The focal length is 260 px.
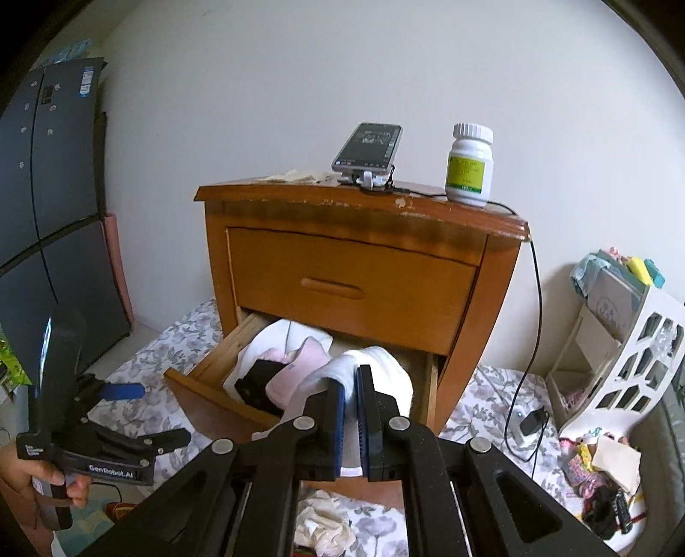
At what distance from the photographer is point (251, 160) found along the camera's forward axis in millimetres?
697

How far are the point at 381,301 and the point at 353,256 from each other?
0.08 m

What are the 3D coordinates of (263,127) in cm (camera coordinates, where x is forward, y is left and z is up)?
(63.6, 25.2, 52.3)

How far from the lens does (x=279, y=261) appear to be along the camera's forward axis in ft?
1.27

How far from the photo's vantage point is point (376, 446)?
6.9 cm

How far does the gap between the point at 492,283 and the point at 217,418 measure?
1.319ft

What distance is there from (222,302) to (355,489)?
0.39 m

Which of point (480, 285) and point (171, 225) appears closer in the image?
point (480, 285)

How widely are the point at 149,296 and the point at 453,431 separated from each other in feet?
5.34

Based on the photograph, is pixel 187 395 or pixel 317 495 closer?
pixel 187 395

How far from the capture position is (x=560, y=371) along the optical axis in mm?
672

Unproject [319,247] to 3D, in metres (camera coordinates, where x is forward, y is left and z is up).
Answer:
(0.357, 0.038, 0.075)

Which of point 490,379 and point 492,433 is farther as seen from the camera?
point 490,379

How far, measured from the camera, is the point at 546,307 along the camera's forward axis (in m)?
0.62

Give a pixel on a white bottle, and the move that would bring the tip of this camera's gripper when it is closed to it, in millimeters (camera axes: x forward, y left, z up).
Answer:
(469,165), offset (120, -140, 193)

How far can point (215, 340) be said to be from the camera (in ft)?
2.49

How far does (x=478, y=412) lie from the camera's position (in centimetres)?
57.6

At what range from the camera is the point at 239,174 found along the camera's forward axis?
732 mm
